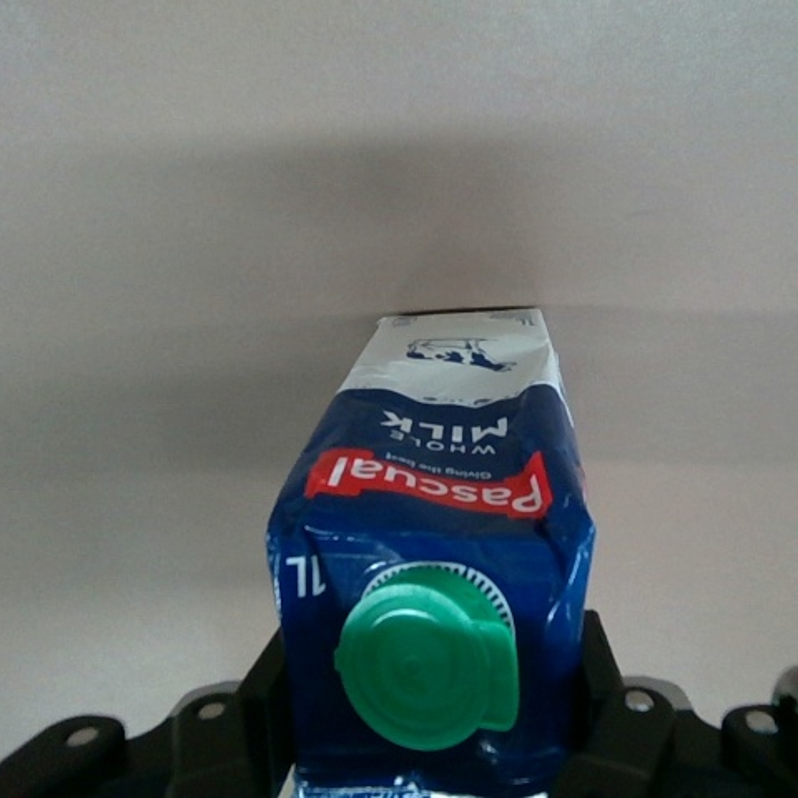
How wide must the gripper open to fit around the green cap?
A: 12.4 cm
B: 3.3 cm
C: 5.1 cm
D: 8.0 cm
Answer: B
